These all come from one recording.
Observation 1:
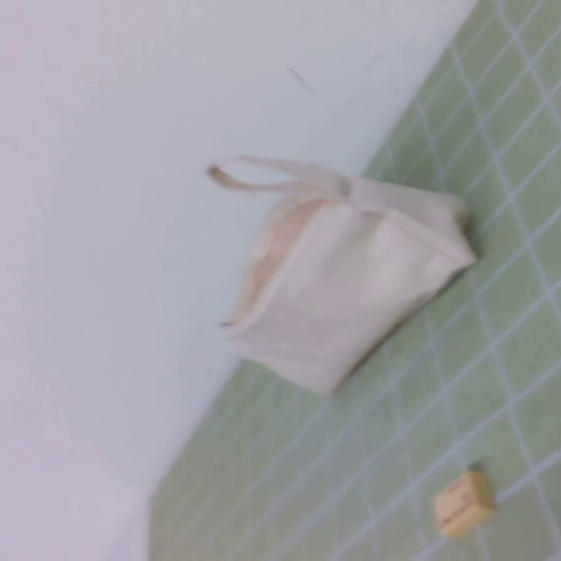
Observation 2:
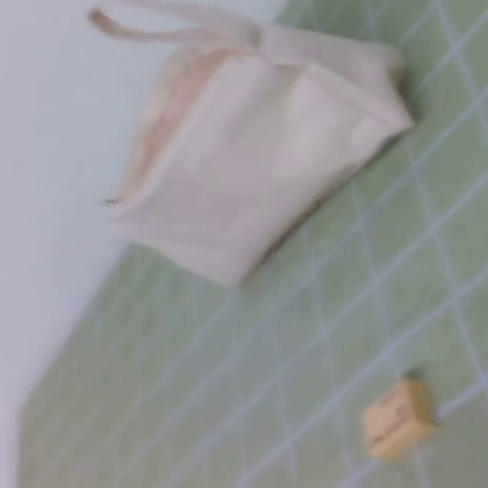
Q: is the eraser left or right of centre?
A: right
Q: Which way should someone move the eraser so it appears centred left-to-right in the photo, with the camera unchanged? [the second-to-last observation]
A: left
